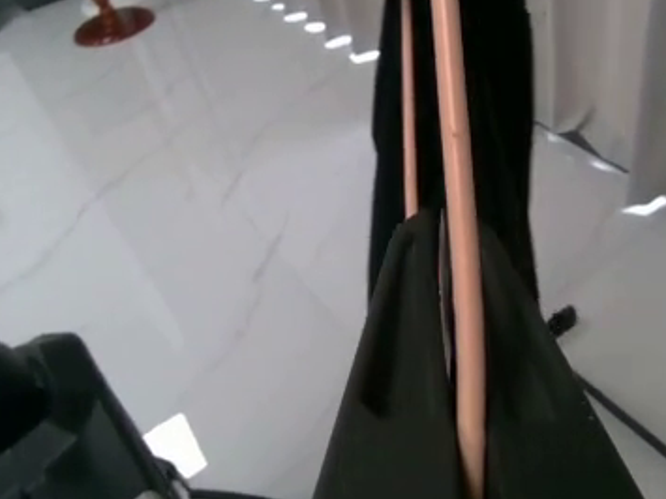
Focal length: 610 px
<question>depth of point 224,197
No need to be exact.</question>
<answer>1.9 m</answer>
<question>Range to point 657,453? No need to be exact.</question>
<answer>1.1 m</answer>
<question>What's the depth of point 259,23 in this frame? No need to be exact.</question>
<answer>2.7 m</answer>
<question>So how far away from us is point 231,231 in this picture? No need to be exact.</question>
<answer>1.8 m</answer>
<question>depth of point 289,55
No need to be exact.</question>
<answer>2.4 m</answer>
